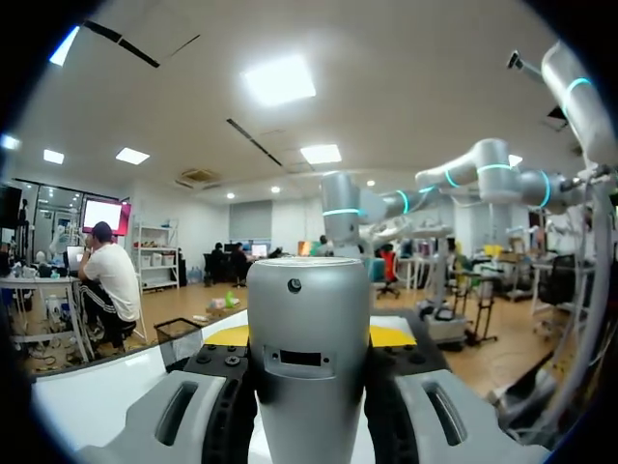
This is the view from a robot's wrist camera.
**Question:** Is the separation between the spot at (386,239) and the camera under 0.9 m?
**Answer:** No.

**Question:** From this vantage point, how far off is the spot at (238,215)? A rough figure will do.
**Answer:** About 5.8 m.

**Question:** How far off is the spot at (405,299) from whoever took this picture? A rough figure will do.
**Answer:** Looks like 3.5 m.

